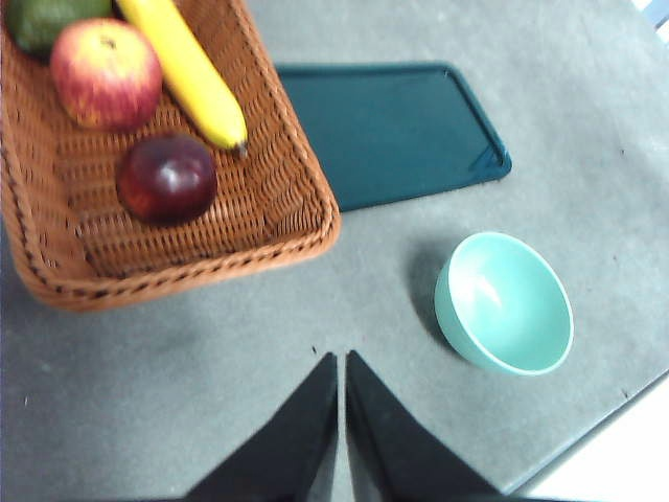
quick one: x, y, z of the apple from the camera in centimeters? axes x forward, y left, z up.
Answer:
(30.2, 14.9, 11.4)
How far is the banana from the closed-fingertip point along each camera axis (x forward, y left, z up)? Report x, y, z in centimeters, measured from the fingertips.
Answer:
(23.4, 11.6, 16.8)
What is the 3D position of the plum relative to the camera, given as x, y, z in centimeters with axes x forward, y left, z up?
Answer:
(29.3, 10.8, 4.5)
